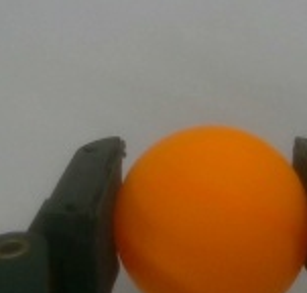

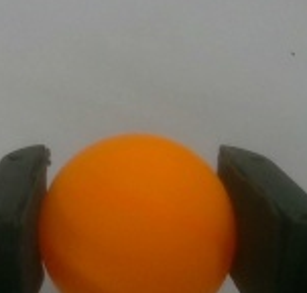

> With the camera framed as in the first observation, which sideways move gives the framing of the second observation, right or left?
right
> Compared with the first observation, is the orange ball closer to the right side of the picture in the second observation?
no
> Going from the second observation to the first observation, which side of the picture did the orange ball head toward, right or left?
right
